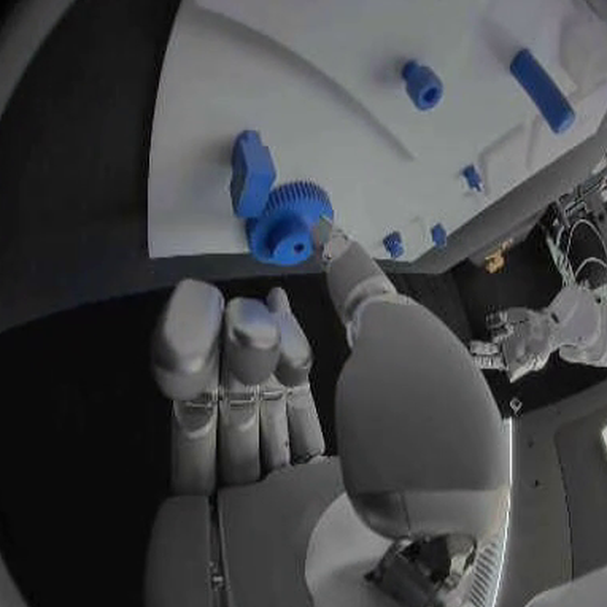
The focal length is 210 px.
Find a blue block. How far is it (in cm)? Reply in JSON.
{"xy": [250, 172], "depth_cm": 6.7}
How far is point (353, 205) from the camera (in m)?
0.156
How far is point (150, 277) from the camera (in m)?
0.123
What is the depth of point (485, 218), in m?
0.320
